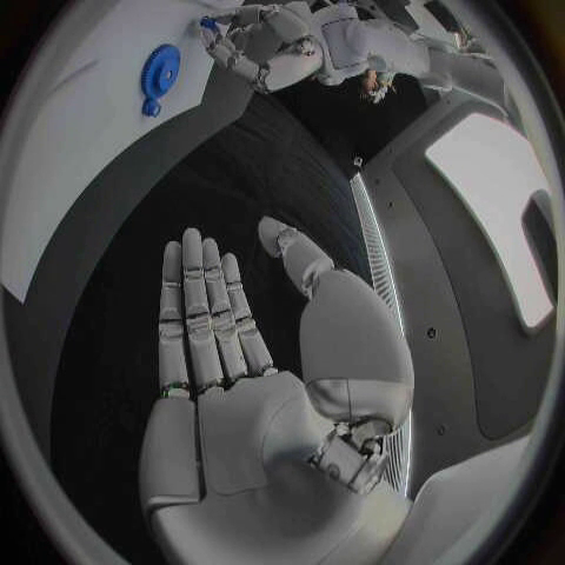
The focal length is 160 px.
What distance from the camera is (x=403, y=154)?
1.812 meters

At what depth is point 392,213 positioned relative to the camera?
184.5 cm

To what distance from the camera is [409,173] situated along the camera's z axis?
1674mm

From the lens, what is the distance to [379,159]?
230.2 cm

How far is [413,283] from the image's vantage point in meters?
1.364

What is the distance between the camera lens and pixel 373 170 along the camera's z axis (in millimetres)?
2387

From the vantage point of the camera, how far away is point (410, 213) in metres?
1.573
